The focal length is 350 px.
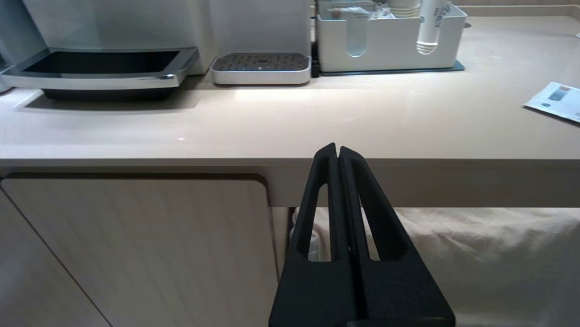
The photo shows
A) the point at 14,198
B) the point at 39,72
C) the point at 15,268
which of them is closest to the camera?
the point at 14,198

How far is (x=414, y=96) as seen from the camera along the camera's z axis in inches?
23.40

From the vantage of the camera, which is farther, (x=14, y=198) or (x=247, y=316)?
(x=247, y=316)

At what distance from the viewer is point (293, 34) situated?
0.676 meters

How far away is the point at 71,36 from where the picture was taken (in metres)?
0.654

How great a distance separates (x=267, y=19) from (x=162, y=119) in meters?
0.276

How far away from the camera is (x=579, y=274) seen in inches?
27.97

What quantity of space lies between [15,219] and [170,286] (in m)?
0.277

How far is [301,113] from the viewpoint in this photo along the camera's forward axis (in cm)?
56.3

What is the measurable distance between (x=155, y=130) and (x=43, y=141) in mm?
161

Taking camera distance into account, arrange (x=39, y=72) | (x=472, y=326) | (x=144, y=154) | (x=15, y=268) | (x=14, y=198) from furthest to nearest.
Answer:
(x=472, y=326), (x=15, y=268), (x=39, y=72), (x=14, y=198), (x=144, y=154)

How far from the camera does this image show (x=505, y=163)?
0.452 meters

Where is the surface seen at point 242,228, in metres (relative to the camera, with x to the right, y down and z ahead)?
(-0.076, 0.104, 0.560)

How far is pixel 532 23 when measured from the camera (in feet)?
2.952

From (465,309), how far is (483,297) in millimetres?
50

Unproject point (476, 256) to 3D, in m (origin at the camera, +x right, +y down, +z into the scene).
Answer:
(0.414, 0.206, 0.738)

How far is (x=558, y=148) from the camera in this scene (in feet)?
1.512

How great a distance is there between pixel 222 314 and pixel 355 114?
51.0 centimetres

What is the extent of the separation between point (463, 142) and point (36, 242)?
0.717 m

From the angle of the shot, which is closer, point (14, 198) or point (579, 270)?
point (14, 198)

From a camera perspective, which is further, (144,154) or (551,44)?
(551,44)

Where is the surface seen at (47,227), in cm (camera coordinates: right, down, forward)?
(-39.6, 10.5, 58.4)

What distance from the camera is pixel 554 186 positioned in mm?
468
